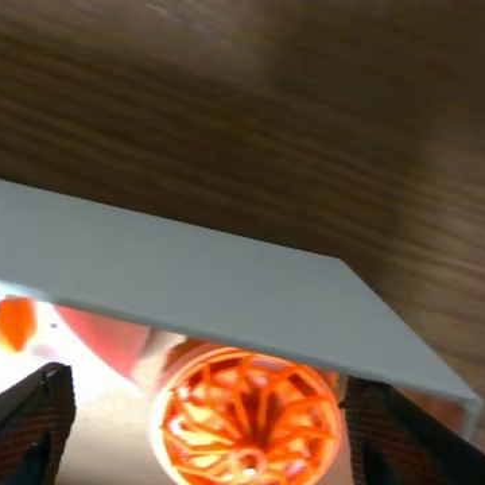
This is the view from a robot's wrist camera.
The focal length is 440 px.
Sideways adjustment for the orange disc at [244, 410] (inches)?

right by 0.4

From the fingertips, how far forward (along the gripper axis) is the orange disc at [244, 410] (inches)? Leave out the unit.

0.5

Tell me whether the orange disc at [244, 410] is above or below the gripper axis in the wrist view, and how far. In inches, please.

down by 0.6

